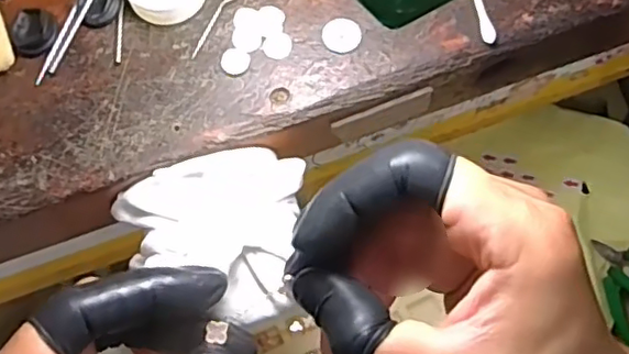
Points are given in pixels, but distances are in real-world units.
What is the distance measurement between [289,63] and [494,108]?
15.8 cm

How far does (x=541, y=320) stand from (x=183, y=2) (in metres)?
0.179

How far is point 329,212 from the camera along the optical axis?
210mm

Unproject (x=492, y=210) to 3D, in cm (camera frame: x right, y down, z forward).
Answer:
(5.3, 1.0, 20.0)

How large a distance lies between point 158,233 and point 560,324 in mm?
143

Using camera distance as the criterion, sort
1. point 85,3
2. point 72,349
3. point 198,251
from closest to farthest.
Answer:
1. point 72,349
2. point 198,251
3. point 85,3

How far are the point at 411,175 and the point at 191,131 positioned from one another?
9.3cm

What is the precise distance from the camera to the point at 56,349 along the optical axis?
0.199 m

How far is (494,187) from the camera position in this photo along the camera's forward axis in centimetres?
20.4

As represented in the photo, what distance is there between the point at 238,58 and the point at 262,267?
8.2cm

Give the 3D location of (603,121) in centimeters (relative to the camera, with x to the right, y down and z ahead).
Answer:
(20.1, -3.9, 46.2)

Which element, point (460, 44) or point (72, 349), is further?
point (460, 44)

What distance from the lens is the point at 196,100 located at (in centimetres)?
25.7

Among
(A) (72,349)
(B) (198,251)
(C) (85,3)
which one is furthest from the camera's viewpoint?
(C) (85,3)

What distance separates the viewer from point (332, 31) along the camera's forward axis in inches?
10.43

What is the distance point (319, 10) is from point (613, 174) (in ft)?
0.915

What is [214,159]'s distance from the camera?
0.833 ft

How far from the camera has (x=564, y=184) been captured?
44.4cm

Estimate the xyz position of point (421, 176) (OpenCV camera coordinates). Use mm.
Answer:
(33, 0, 204)

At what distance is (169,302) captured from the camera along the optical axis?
217 mm

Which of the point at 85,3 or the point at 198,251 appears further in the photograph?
the point at 85,3

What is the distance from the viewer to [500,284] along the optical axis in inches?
8.00
